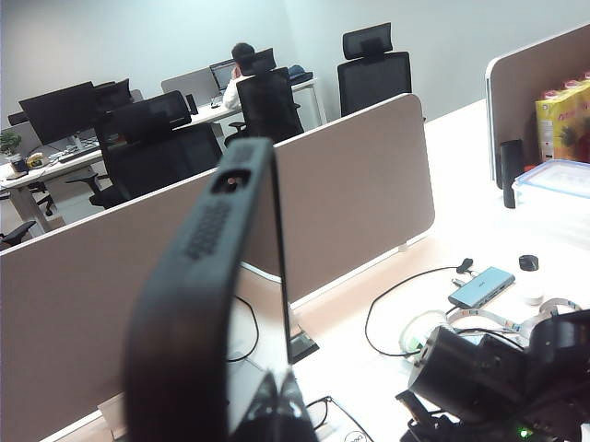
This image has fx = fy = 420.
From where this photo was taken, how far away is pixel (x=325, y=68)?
459.4 centimeters

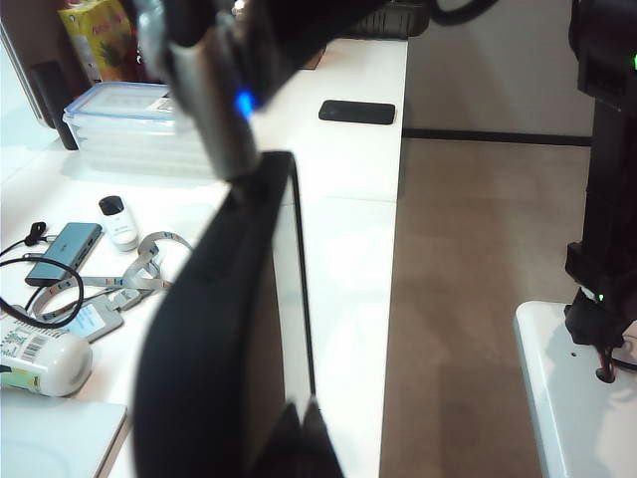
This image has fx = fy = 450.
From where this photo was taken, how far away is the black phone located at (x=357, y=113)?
100.3 centimeters

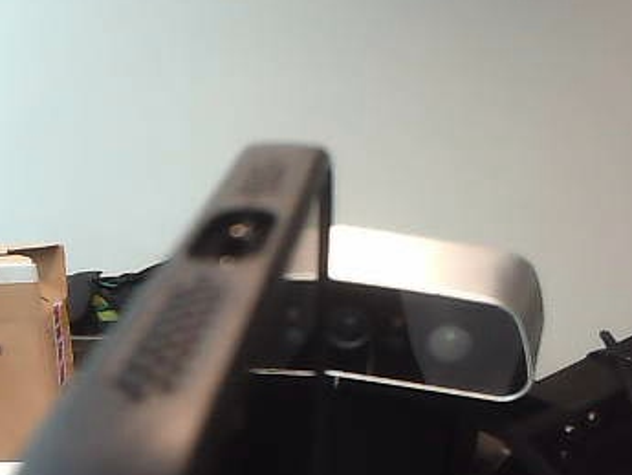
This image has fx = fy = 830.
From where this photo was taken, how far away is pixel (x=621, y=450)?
32.9 centimeters

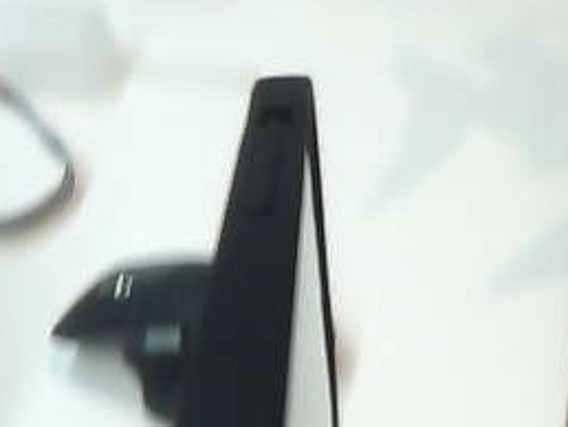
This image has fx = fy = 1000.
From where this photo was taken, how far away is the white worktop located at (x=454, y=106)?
57.6 centimeters

